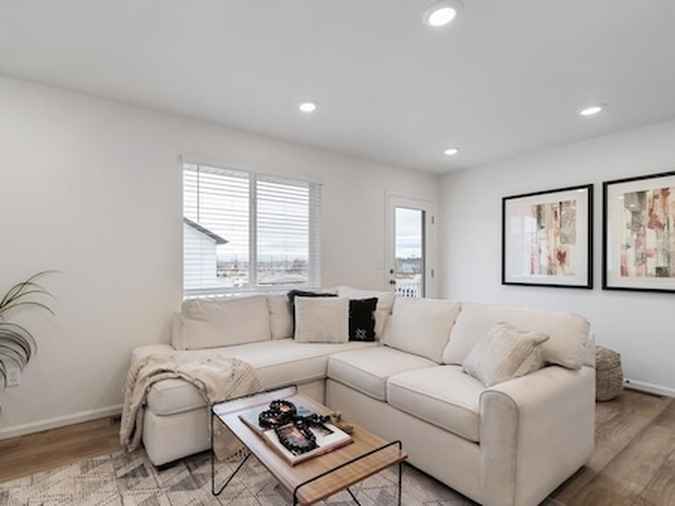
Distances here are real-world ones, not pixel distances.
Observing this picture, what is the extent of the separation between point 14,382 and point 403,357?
8.93ft

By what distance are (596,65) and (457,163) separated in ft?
7.45

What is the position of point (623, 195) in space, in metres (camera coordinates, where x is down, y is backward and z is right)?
(-0.54, -3.66, 2.71)

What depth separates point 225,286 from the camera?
10.8 ft

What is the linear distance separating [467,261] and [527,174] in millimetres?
1260

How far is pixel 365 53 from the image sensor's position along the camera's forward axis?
7.26 feet

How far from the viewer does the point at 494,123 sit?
3.40 metres

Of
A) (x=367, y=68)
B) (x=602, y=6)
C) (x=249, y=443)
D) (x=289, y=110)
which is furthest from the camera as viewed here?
(x=289, y=110)

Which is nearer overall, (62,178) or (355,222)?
(62,178)

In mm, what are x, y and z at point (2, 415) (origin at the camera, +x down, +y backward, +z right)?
(1103, -2187, -2278)

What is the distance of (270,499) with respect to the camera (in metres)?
1.71

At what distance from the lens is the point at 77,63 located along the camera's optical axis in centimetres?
218

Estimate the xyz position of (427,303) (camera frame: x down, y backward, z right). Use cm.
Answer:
(40, -282, 68)

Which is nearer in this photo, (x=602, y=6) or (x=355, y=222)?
(x=602, y=6)

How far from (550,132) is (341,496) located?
367cm

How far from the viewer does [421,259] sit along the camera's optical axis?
5.07 metres

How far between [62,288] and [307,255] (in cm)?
224

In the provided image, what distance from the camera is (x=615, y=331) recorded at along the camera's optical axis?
3691 millimetres

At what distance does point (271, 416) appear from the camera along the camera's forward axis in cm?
162

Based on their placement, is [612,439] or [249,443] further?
[612,439]

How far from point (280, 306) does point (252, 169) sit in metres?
1.34

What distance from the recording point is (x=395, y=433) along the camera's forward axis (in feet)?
6.86

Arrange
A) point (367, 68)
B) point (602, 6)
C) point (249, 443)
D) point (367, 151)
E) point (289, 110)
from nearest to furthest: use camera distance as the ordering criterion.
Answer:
point (249, 443) < point (602, 6) < point (367, 68) < point (289, 110) < point (367, 151)
